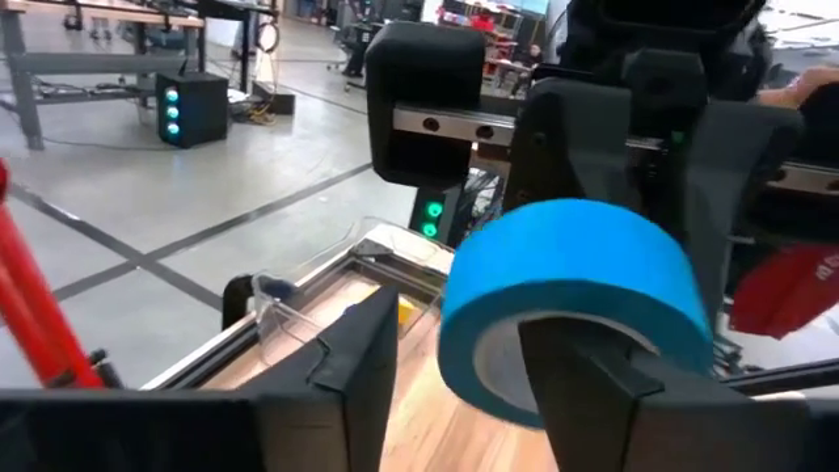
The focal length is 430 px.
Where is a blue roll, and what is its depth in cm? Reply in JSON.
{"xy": [572, 260], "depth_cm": 7.9}
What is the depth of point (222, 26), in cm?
408.8
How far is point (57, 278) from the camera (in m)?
1.706
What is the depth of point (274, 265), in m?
2.119
